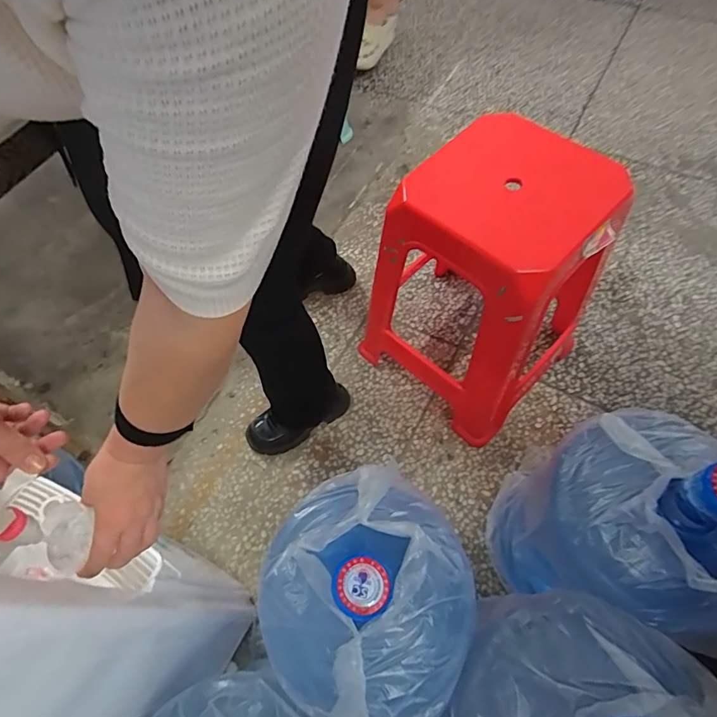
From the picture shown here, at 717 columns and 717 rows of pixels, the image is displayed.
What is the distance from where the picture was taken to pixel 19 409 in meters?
0.393

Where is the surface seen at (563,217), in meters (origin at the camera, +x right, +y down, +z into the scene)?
(0.287, -0.196, 0.669)

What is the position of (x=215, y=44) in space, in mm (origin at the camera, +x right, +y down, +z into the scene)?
(-45, -98, 147)

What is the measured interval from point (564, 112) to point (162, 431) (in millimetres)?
1602

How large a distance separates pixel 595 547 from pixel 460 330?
0.655 metres

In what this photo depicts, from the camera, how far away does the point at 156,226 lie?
21.6cm

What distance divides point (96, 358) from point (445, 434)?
847 mm

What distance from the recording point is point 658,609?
1.695 feet

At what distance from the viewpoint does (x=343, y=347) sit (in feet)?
3.639

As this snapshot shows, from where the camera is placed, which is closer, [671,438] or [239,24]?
[239,24]

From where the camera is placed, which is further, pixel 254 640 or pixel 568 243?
pixel 254 640

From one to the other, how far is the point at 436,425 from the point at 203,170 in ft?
2.899

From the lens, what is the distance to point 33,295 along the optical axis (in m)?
1.187

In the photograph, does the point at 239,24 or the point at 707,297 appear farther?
the point at 707,297

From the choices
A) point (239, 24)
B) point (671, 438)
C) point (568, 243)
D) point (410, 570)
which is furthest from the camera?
point (568, 243)

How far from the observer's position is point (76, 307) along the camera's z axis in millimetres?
1186

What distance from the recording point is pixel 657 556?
51.1 cm

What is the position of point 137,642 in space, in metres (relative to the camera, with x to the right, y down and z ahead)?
(-0.216, 0.278, 0.433)

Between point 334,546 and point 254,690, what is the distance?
0.555ft

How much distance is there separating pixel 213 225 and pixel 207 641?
2.117 feet

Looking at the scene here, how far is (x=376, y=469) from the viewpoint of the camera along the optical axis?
0.600 m

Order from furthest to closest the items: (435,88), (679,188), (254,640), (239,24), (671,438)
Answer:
(435,88)
(679,188)
(254,640)
(671,438)
(239,24)

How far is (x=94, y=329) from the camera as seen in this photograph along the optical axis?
114.2cm
